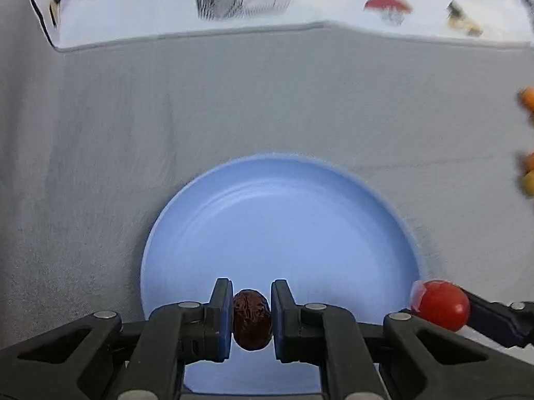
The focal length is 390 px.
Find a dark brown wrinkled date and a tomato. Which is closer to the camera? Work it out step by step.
Dark brown wrinkled date: pixel (251, 319), depth ≈ 12.8 cm
Tomato: pixel (444, 304), depth ≈ 17.1 cm
Depths: 12.8 < 17.1
Closer: dark brown wrinkled date
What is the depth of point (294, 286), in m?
0.267
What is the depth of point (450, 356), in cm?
7.7
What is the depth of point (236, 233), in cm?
28.2
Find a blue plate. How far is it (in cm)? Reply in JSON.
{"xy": [281, 223], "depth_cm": 29.1}
